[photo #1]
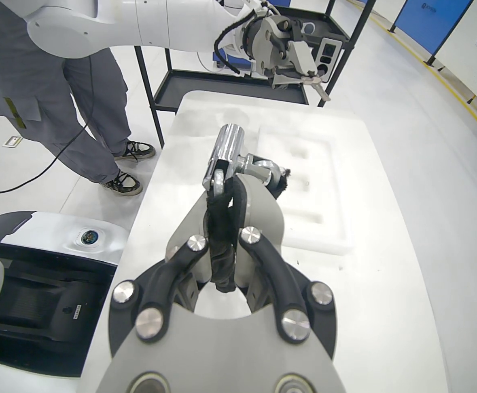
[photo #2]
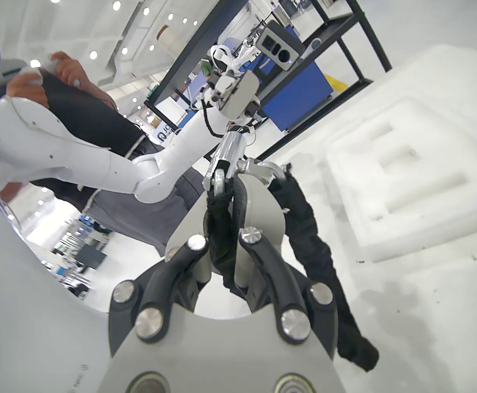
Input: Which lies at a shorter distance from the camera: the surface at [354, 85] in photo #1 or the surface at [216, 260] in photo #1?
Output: surface at [216, 260] in photo #1
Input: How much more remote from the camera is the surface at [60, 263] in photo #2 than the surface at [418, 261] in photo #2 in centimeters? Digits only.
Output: 285.3
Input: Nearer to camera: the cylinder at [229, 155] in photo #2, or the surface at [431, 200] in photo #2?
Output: cylinder at [229, 155] in photo #2
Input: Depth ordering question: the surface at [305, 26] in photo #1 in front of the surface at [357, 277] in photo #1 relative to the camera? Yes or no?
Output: no
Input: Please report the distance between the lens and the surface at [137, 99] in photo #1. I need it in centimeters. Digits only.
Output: 165.0
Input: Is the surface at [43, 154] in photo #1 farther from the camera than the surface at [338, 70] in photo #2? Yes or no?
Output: no
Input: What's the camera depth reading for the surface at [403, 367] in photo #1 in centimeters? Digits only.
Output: 30.8
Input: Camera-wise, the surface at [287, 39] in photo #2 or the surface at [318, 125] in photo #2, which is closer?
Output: surface at [287, 39] in photo #2
